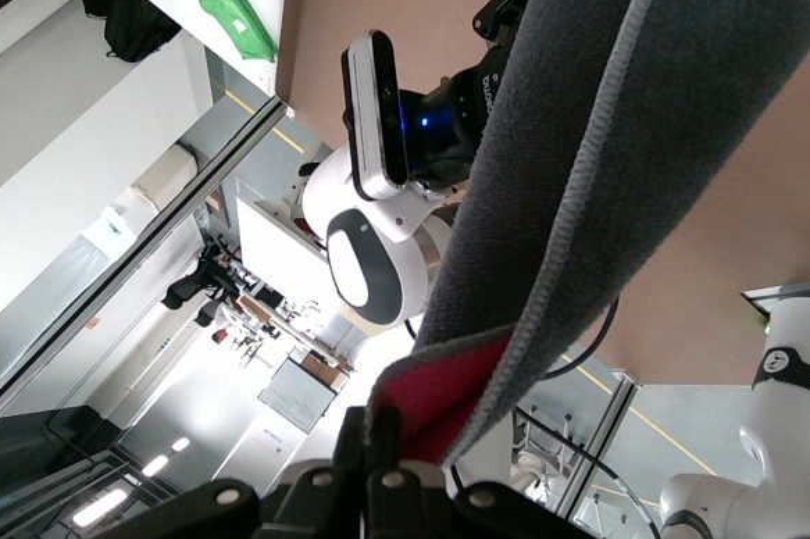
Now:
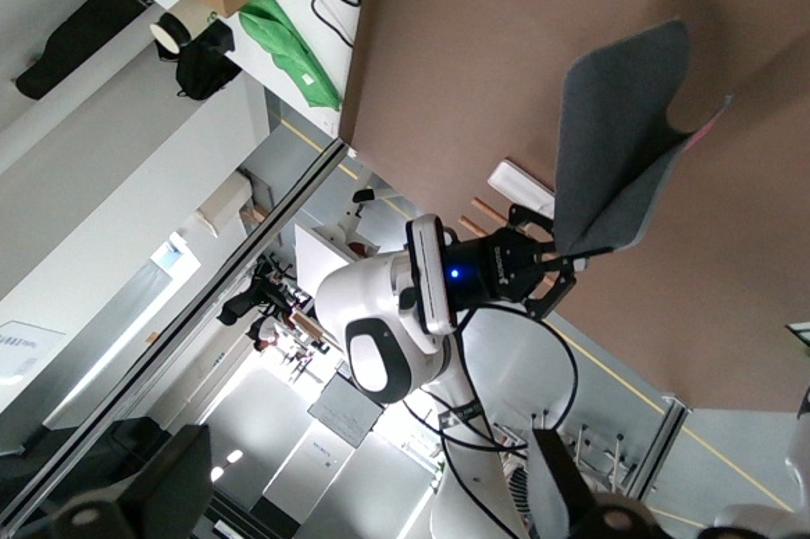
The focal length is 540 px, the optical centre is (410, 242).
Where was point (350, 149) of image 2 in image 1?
[289, 108]
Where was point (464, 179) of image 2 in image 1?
hidden
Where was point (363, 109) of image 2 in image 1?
[300, 59]
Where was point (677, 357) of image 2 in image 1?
[629, 330]
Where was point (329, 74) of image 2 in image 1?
[262, 19]
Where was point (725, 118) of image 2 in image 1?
hidden
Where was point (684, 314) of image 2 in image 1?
[638, 283]
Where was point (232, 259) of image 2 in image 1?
[154, 224]
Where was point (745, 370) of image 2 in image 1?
[698, 341]
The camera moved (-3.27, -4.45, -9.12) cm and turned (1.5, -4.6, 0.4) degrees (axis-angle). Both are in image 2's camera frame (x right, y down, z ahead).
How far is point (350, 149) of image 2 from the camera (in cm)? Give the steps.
Same point in image 1: (289, 108)
Lens distortion: small
Corrected for the turn = (289, 108) rotated by (-1.5, 4.6, -0.4) degrees = (334, 125)
Parallax in y = 125 - 149 = -24 px
Pixels from centre = 125 - 242 = -117 px
Depth = (focal length * move down - pixels from centre * move ahead) / parallax = (540 * (-4.45) - (-117) * (-9.12)) / (-24) = (-2403 - 1067.04) / (-24) = -3470.04 / (-24) = 144.6 cm
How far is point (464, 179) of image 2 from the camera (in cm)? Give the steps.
Same point in image 1: hidden, so can't triangulate
Depth ≈ 120.9 cm
